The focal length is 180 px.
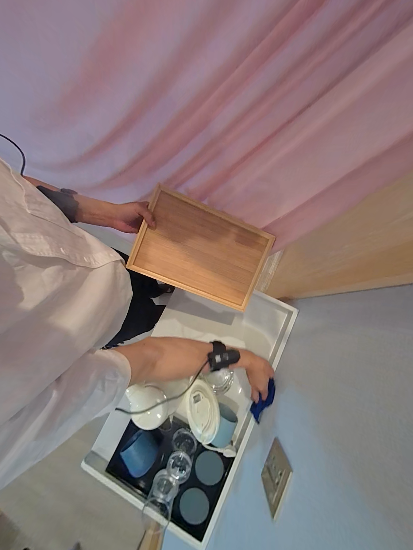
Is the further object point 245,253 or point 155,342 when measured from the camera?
point 245,253

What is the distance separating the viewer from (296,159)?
0.256 metres

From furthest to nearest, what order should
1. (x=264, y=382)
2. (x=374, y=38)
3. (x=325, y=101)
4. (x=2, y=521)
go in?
(x=2, y=521) → (x=264, y=382) → (x=325, y=101) → (x=374, y=38)

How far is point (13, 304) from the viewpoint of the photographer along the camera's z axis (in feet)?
0.579

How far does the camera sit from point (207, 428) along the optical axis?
19.57 inches

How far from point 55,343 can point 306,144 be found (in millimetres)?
401

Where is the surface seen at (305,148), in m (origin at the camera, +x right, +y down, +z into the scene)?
(0.136, -0.174, 0.241)

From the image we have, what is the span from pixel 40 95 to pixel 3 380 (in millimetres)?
1523

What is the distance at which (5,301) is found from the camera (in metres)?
0.171

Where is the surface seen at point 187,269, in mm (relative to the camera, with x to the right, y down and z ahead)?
(-50, -15, 471)

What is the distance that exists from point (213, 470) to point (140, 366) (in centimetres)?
48.9

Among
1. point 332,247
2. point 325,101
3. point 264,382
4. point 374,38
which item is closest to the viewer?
point 374,38

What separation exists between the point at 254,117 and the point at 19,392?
1.358 feet

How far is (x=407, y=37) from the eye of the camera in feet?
0.459

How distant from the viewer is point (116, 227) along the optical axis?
0.438 metres

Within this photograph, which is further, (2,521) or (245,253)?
(2,521)

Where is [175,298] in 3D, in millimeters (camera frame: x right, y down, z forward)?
(-117, 87, 650)

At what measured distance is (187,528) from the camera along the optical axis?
506mm

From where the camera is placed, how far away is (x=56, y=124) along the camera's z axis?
1001 mm

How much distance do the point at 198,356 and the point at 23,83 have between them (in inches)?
64.47

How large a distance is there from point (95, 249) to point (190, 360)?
0.313 metres

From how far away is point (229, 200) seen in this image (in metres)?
0.424

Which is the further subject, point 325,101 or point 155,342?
point 155,342
